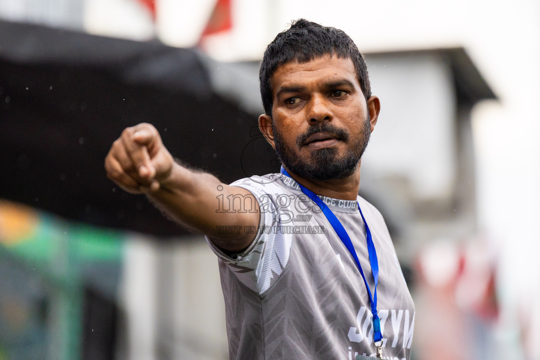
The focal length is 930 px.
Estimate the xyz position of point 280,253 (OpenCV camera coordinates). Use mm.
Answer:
(26, 182, 2297)

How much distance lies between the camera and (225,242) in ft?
6.91

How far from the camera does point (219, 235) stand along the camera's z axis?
6.78ft

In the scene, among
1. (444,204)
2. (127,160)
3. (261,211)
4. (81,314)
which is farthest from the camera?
(444,204)

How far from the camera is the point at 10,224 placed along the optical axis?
22.6ft

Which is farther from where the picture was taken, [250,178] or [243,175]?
[243,175]

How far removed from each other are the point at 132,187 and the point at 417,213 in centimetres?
834

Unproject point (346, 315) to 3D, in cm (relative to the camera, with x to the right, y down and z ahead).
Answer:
(20, 35, 243)

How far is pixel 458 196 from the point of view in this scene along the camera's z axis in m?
10.4

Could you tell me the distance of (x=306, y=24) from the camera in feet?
10.4

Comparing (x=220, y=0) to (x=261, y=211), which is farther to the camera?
(x=220, y=0)

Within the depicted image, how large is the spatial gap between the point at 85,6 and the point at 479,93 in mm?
5026

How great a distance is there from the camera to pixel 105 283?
8.06 m

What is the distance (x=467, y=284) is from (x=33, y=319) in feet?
15.2

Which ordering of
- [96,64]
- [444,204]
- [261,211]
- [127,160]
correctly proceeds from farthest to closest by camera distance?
1. [444,204]
2. [96,64]
3. [261,211]
4. [127,160]

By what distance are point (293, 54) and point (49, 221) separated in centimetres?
480

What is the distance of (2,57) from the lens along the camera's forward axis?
5055 millimetres

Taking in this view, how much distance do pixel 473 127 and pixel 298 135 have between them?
8214 millimetres

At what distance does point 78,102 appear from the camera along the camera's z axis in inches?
216

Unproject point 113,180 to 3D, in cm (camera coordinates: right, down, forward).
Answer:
(-29, 0, 171)

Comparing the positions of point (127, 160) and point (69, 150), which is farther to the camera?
point (69, 150)

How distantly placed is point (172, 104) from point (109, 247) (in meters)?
2.41

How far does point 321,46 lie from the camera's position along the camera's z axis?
2936mm
